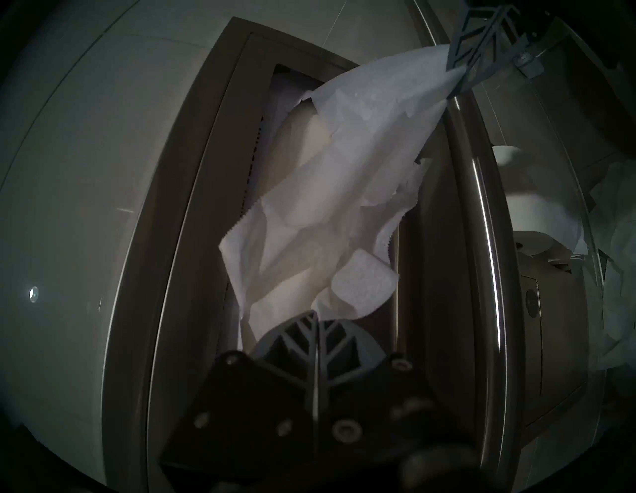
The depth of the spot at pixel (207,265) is 14.2cm.
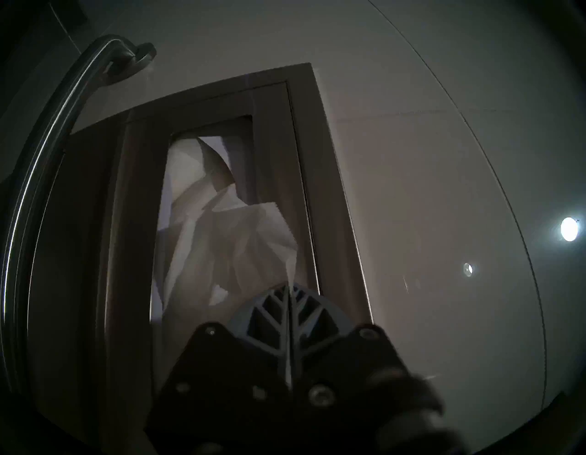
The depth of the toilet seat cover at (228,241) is 14.5cm.
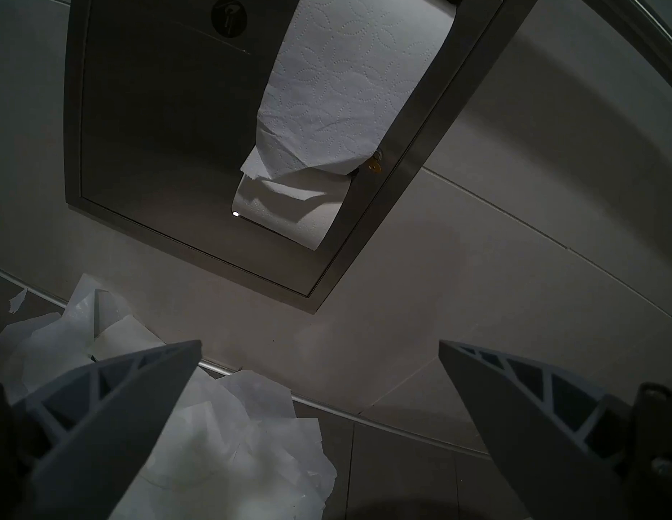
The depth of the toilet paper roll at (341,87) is 29.7cm.
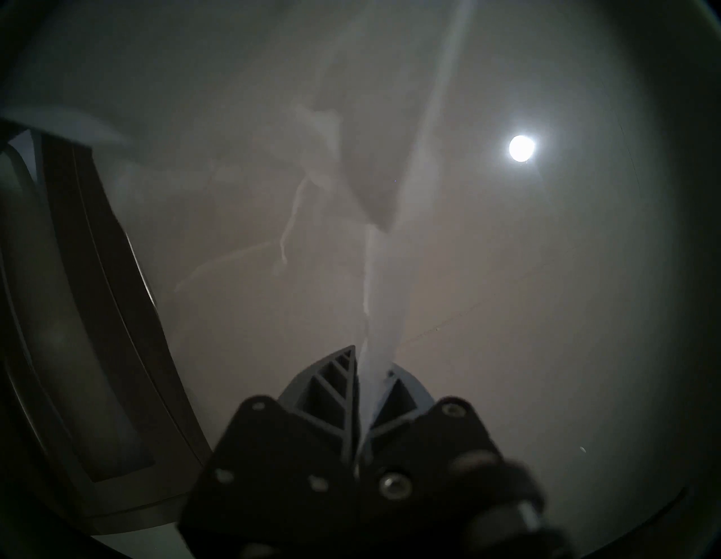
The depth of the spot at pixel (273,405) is 6.6cm.
